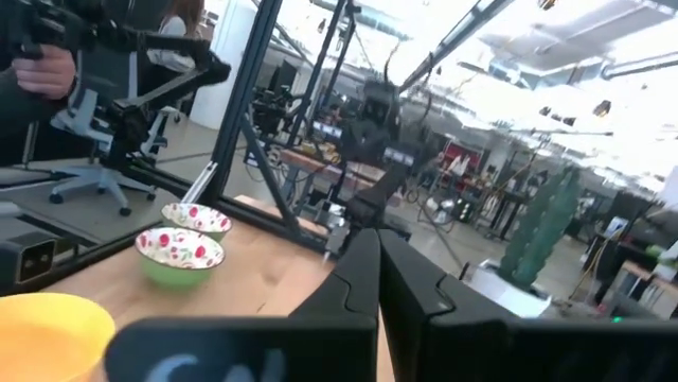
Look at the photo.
What's the camera depth reading for the point at column 456, row 89? 442 centimeters.
depth of the point at column 444, row 290 6 centimeters.
Can you tell how far the point at column 290, row 276 is from the camera? 63 centimeters.
What distance separates the point at column 666, row 310 from the camera? 286 centimeters.
Compared with the point at column 494, row 149, is the point at column 88, row 219 farther from the camera? No.
